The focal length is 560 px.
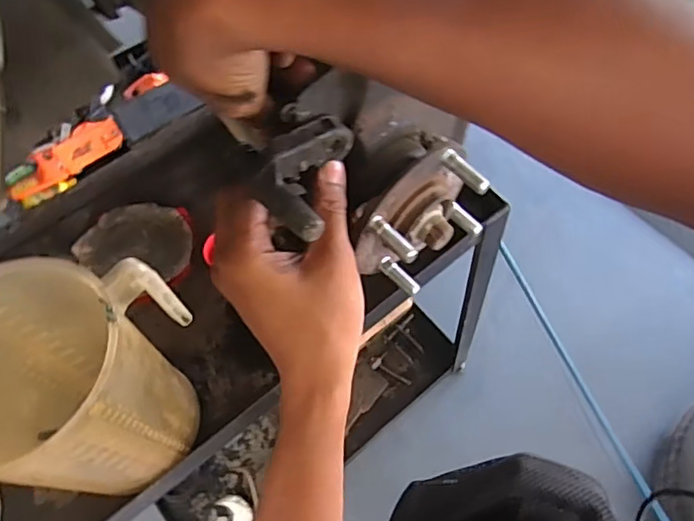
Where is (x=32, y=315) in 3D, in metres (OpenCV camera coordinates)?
(-0.334, 0.059, 0.645)

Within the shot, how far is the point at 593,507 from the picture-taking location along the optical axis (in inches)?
18.37

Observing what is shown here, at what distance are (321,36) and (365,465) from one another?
1.45 metres

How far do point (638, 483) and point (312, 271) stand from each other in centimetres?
110.3

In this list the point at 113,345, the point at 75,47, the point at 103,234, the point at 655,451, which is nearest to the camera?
the point at 75,47

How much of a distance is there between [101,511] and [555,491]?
0.56 meters

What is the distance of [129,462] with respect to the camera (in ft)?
2.00

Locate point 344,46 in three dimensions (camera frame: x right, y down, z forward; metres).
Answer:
(0.000, -0.087, 0.228)

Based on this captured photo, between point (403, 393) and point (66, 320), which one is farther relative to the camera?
point (403, 393)

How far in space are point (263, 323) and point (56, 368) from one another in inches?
18.73

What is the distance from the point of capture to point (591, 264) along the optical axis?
57.23 inches

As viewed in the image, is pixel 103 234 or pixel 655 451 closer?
pixel 103 234

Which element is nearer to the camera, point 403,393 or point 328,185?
point 328,185

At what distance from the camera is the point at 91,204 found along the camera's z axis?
942 millimetres

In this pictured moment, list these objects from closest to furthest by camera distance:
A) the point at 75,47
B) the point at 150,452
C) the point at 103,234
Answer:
the point at 75,47 < the point at 150,452 < the point at 103,234

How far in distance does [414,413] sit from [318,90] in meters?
1.33

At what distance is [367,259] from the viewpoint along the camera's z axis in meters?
0.41

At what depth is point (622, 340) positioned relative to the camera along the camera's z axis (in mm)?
1380

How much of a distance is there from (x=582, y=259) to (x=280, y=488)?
1.34 metres

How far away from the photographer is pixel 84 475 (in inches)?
22.36

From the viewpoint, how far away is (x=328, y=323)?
13.24 inches

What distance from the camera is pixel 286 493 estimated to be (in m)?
0.34

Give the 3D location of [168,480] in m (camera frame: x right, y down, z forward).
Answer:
(-0.204, 0.258, 0.686)
